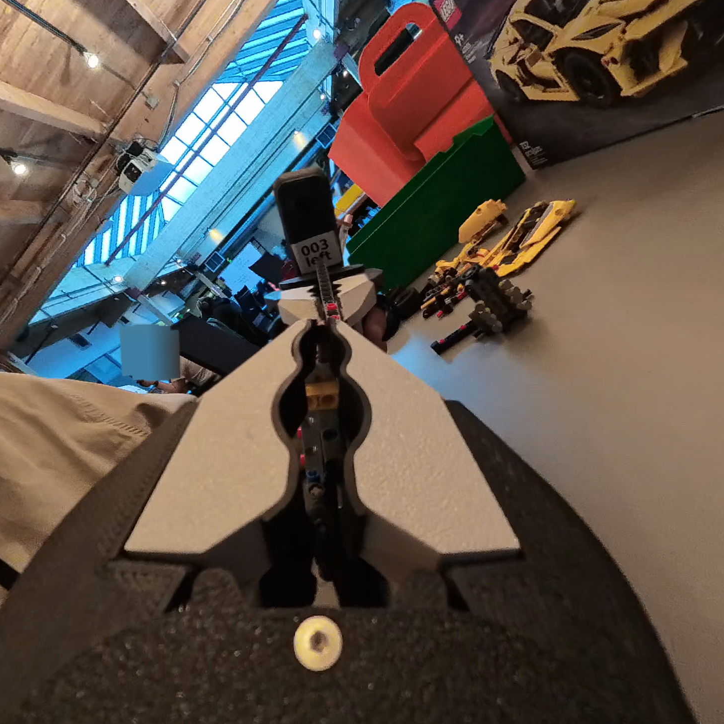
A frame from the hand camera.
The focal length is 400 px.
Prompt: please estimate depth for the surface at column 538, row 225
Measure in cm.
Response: 41.9 centimetres.

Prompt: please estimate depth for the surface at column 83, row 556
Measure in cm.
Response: 5.9 centimetres.

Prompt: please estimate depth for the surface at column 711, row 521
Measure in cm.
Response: 15.7 centimetres.

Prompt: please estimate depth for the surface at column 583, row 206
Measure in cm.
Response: 41.6 centimetres.

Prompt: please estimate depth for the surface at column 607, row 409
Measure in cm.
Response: 22.3 centimetres.

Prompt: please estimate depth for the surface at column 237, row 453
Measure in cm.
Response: 8.0 centimetres.

